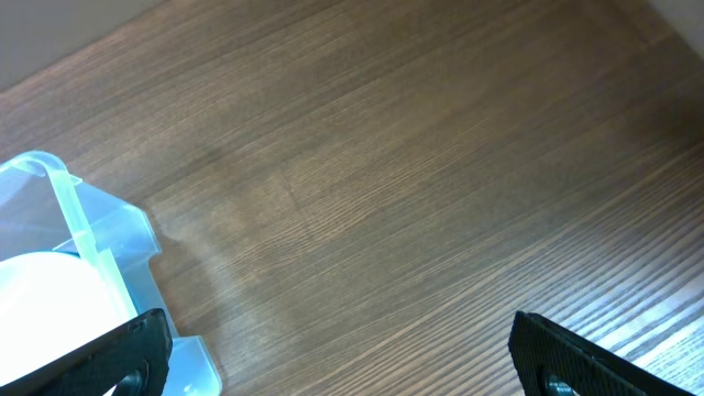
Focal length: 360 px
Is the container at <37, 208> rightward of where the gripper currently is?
Nope.
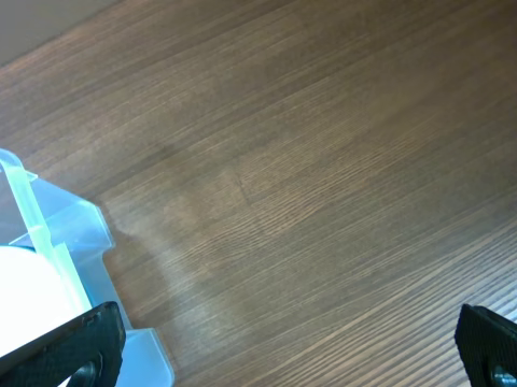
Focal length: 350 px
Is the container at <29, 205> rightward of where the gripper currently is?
Nope.
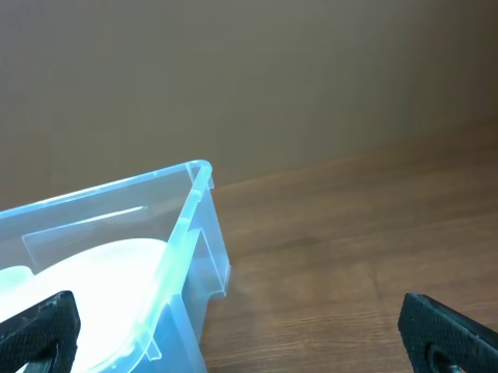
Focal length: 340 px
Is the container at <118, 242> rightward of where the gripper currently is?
Nope.
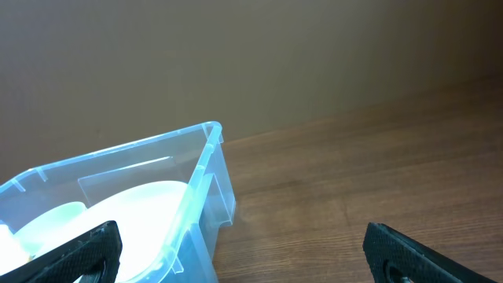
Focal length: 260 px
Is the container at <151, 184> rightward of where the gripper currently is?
Nope.
